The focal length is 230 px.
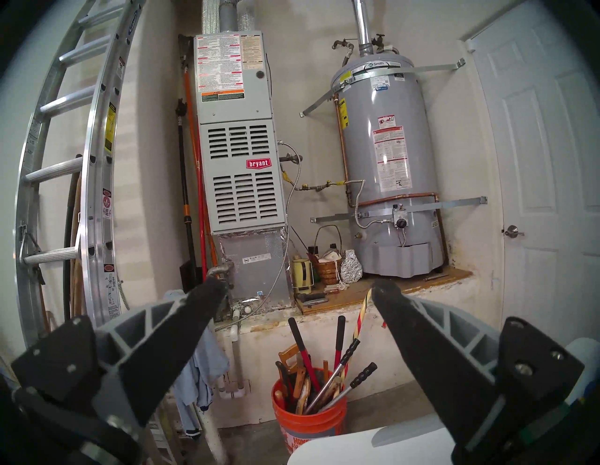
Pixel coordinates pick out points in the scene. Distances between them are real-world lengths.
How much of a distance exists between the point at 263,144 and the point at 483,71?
132.8 centimetres

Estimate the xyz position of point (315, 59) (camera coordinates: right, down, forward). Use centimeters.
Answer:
(14.5, -150.1, 182.9)

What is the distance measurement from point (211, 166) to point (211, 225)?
0.872 ft

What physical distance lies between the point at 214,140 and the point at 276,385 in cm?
112.9

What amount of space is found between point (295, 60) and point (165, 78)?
108.1 cm

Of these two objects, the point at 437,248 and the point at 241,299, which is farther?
the point at 437,248

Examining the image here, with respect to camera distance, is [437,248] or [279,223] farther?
[437,248]

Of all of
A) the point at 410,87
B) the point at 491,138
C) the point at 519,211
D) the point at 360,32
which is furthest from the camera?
the point at 360,32

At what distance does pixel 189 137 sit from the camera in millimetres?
1542

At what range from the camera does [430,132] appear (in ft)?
4.977

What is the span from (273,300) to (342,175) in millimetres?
1172

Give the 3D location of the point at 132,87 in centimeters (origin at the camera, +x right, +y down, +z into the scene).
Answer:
(-77.2, -66.9, 89.5)

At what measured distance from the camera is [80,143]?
0.837 m

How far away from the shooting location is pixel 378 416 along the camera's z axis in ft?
3.449

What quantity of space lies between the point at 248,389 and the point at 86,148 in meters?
1.235

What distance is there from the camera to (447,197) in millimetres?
1468

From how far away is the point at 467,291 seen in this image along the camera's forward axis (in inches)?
51.49

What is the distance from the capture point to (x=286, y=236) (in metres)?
1.252

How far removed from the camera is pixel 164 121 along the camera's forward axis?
127.2cm

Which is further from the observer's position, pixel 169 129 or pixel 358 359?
pixel 169 129

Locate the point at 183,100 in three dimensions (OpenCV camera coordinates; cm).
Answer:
(-88.2, -100.2, 160.5)

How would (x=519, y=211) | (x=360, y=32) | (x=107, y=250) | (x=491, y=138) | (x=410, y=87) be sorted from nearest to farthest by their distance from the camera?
(x=107, y=250)
(x=519, y=211)
(x=491, y=138)
(x=410, y=87)
(x=360, y=32)

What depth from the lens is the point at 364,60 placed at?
1.326m
